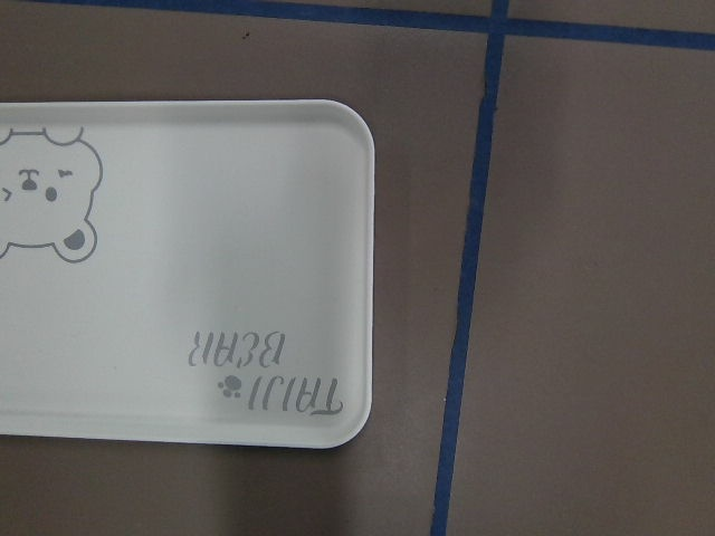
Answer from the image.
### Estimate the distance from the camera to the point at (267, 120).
Looks like 33 centimeters.

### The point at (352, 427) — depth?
Roughly 34 centimeters.

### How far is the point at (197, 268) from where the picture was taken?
The depth is 34 centimeters.

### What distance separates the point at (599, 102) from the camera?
32 centimeters from the camera.

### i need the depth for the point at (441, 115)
33 centimeters.

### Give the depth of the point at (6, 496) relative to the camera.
36 centimeters from the camera.

